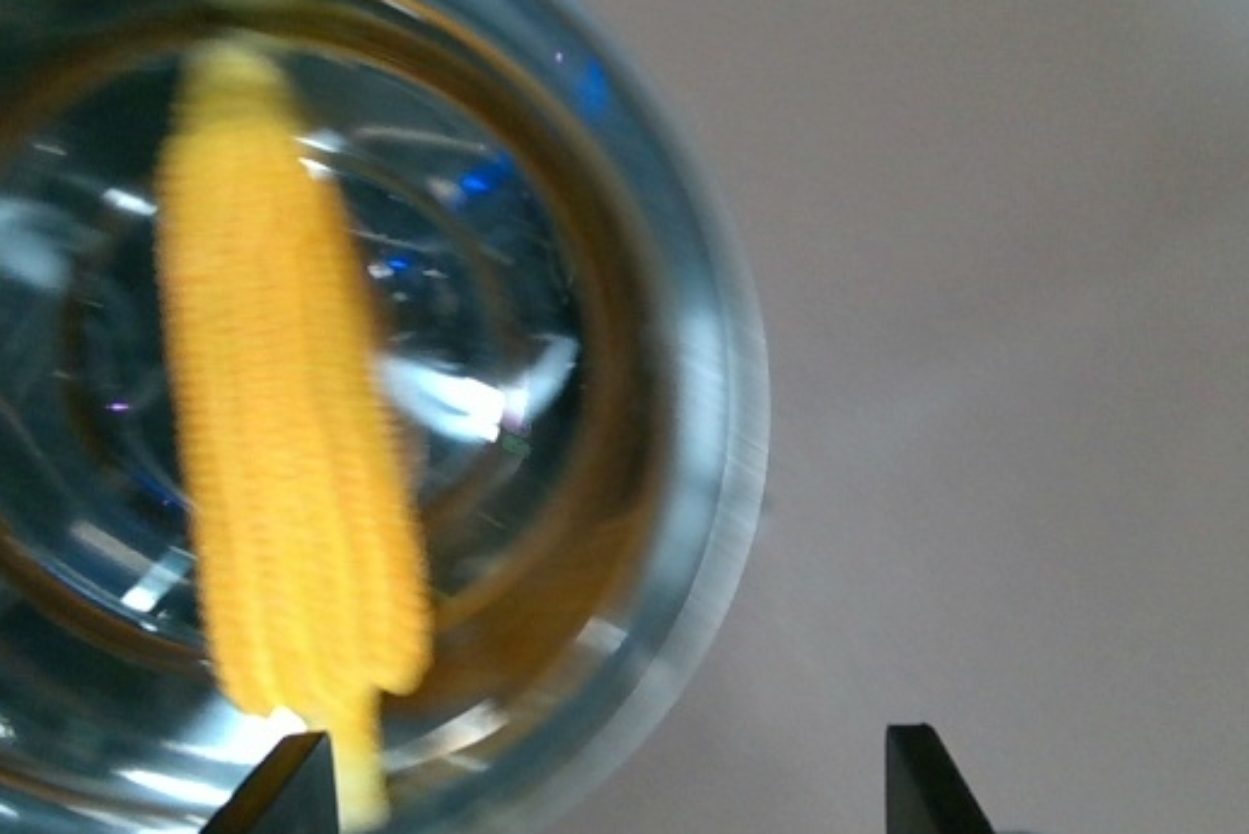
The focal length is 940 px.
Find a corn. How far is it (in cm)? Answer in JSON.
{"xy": [308, 530], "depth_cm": 24.7}
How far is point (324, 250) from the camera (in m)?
0.262
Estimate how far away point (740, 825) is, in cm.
40.3
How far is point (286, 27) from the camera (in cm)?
26.8
